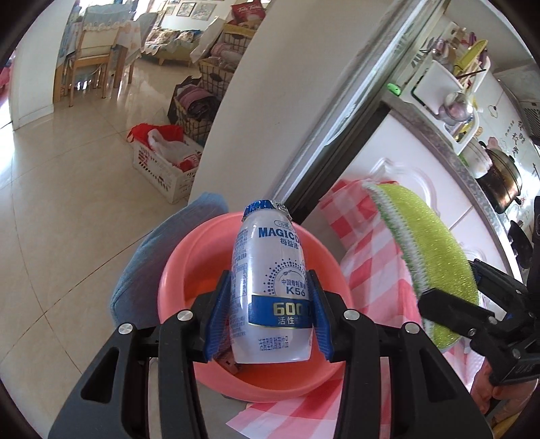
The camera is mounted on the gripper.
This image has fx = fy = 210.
Before I do anything, I need to know how wide the bottle is.
Answer:
About 3.8 centimeters.
